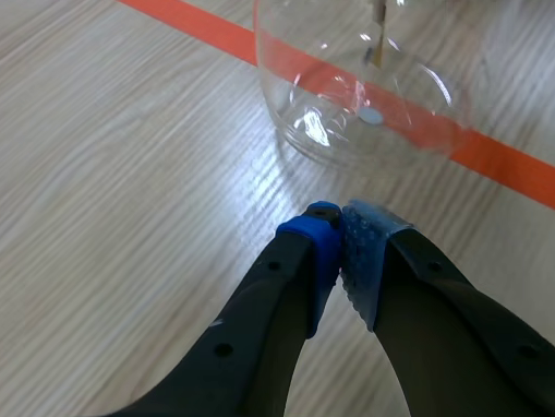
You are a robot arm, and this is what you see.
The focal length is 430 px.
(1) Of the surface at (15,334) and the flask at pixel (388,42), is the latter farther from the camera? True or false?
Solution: true
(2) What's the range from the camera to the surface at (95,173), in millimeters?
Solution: 198 millimetres
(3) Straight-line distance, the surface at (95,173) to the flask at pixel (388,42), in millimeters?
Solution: 156 millimetres
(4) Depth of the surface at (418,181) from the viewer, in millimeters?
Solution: 175 millimetres
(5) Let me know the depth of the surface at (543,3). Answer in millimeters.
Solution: 218 millimetres
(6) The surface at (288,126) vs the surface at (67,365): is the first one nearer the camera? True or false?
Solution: false
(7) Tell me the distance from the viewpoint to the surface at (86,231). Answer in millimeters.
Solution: 183 millimetres
